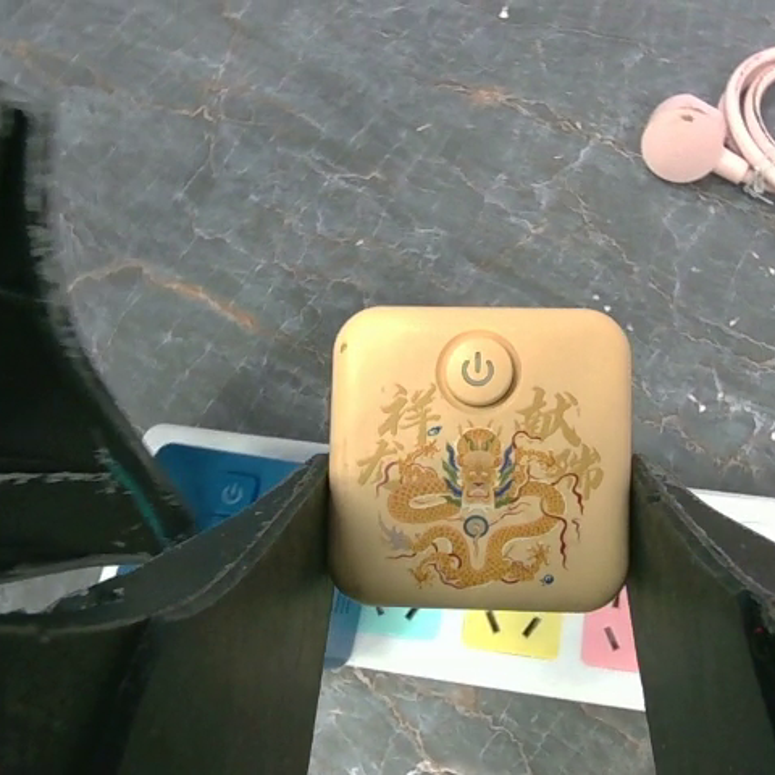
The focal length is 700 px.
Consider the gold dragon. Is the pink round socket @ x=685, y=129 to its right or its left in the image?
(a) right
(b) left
a

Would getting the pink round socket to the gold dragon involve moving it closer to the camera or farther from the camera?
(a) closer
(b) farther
a

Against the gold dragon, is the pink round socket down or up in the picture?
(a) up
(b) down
a

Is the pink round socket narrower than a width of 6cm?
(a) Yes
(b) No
a

